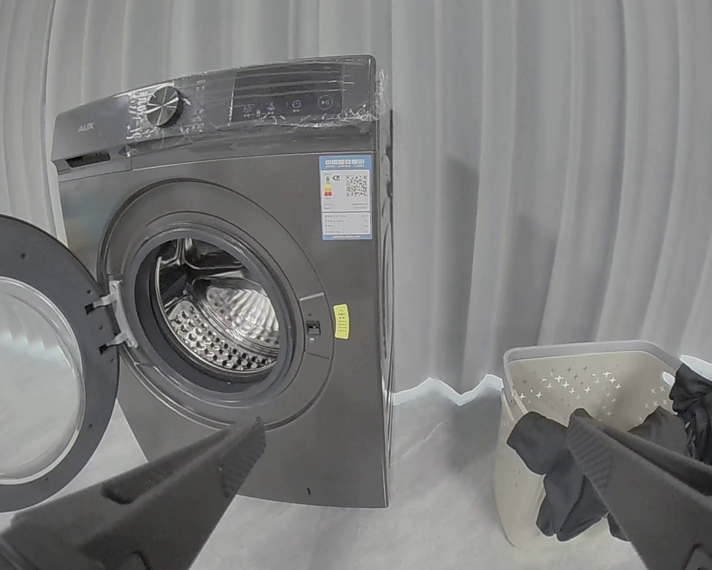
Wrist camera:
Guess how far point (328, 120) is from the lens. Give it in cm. Approximately 37.9 cm.
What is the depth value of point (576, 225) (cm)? Somewhere near 76.4 cm.
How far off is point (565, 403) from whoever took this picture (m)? I'd estimate 0.628 m.
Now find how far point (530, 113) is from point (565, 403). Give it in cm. That's roughly 74.3 cm.
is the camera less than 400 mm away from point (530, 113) No
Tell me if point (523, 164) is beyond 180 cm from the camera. No
